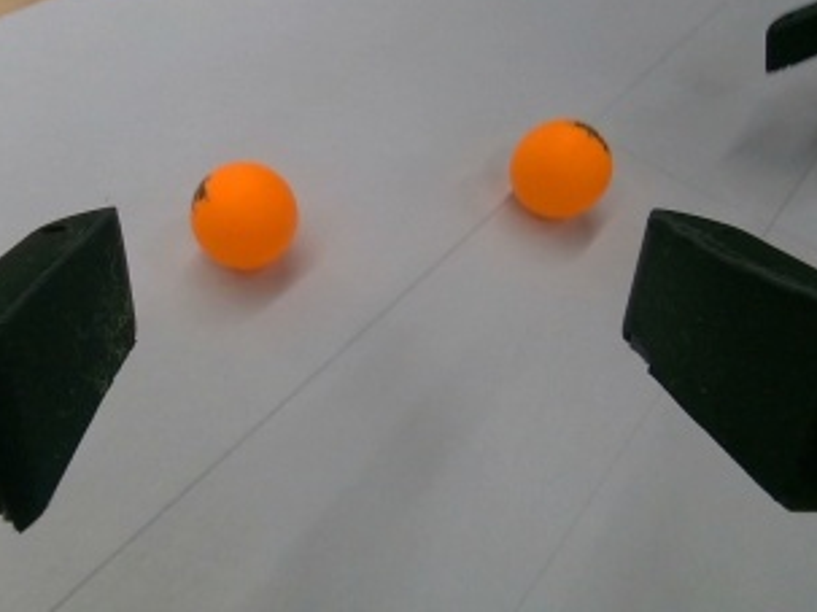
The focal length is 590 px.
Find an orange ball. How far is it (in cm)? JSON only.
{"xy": [244, 208], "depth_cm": 20.5}
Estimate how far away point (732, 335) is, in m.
0.076
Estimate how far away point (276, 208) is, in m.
0.210
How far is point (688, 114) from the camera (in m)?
0.305
